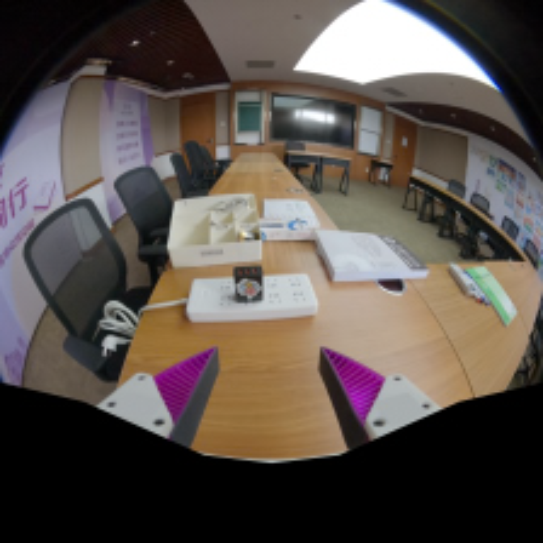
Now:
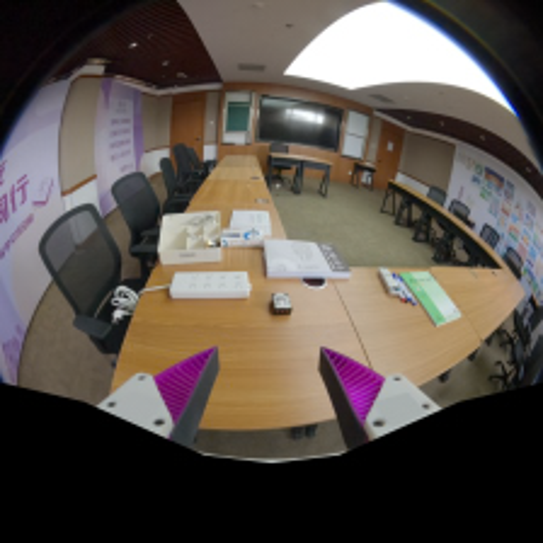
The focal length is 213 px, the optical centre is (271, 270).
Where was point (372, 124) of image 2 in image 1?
[385, 120]
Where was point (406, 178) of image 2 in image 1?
[422, 173]
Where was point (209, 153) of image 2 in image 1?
[222, 154]
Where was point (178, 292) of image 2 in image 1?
[201, 311]
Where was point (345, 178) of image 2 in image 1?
[362, 175]
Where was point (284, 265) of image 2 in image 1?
[354, 263]
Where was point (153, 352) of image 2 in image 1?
hidden
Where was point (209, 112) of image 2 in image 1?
[219, 113]
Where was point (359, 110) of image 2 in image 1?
[372, 105]
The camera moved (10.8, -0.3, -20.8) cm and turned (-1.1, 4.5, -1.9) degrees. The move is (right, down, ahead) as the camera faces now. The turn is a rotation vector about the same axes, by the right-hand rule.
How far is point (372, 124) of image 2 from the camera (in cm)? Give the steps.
Same point in image 1: (385, 120)
Lens distortion: too large to triangulate
Estimated depth ≈ 467.6 cm
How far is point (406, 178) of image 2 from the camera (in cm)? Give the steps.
Same point in image 1: (422, 173)
Lens distortion: too large to triangulate
Estimated depth ≈ 550.6 cm
